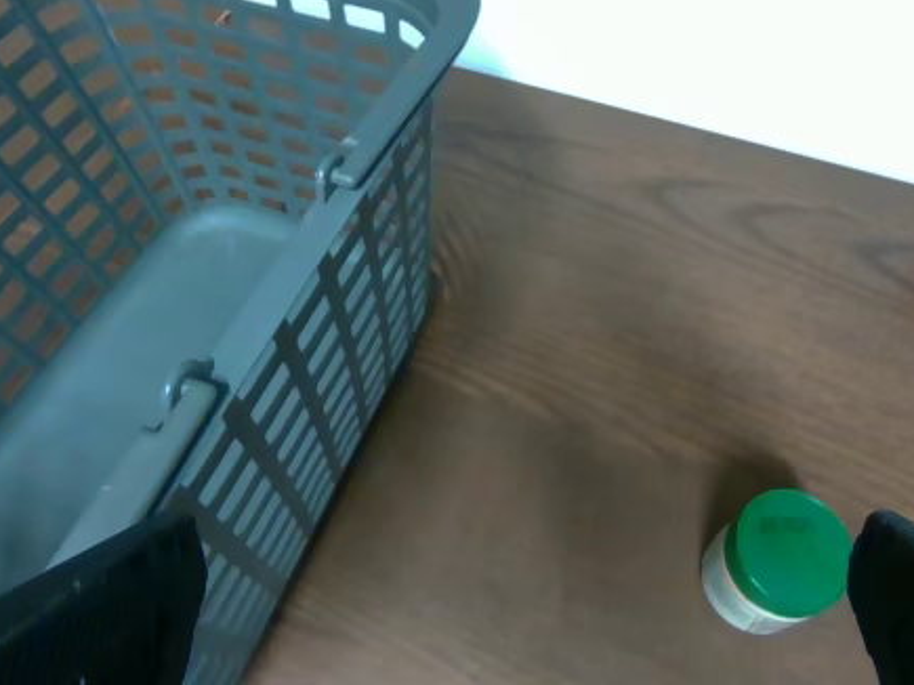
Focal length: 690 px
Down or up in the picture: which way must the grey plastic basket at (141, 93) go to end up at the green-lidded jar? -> down
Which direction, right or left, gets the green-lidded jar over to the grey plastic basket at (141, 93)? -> left
